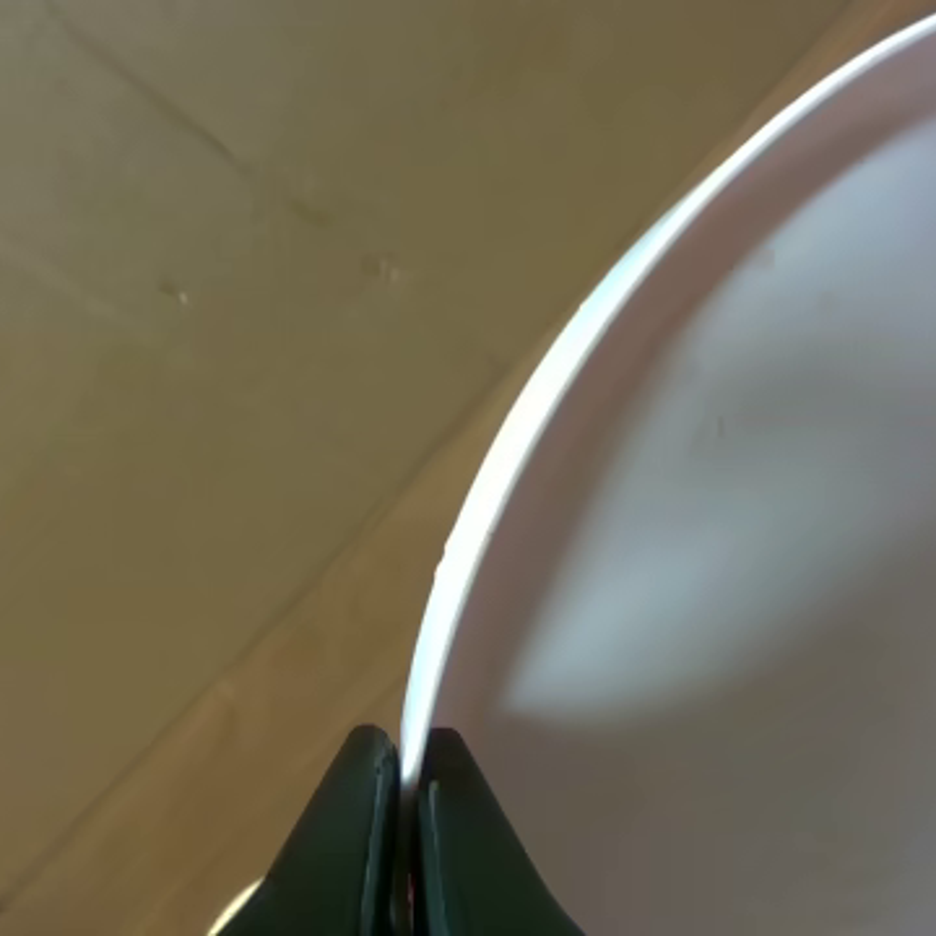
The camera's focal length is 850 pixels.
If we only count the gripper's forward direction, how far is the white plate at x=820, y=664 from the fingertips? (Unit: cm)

2.0

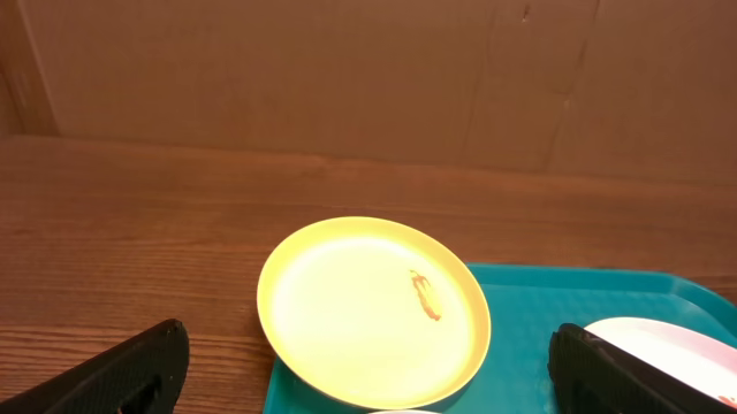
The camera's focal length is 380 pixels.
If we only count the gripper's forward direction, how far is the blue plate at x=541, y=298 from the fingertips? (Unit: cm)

21.4

